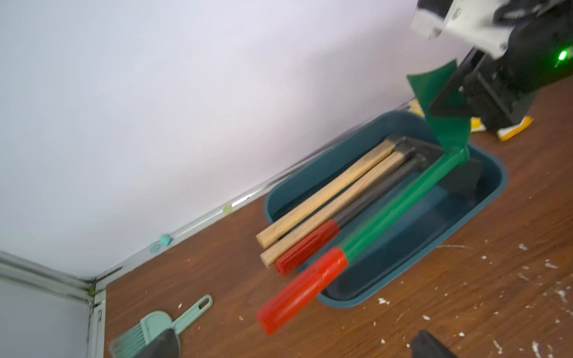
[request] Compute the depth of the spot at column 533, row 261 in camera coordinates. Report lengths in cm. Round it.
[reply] 33 centimetres.
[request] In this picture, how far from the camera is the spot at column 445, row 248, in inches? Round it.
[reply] 15 inches.
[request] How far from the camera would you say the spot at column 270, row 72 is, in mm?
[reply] 421 millimetres.
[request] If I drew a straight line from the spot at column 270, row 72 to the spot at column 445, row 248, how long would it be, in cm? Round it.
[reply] 40 centimetres.
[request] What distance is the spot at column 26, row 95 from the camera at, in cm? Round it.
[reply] 31 centimetres.
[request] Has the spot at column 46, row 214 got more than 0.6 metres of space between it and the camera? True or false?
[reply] False.
